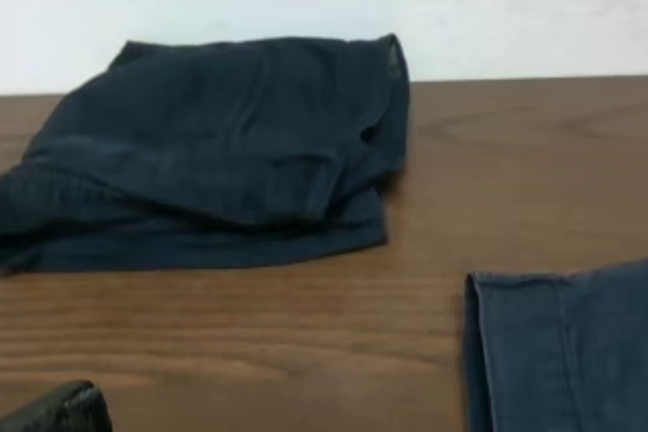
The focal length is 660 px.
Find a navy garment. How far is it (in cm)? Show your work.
Position in the image: (210, 162)
Edges: (23, 159), (404, 149)
Size in pixels = sqrt((404 - 23)**2 + (159 - 149)**2) = 381 px
Real size ~ 23.5 cm
Depth = focal length * real size / size in pixels = 660 * 23.5 / 381 = 40.7 cm
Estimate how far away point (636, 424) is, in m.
0.266
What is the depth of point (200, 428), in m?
0.290
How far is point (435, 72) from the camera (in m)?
0.608
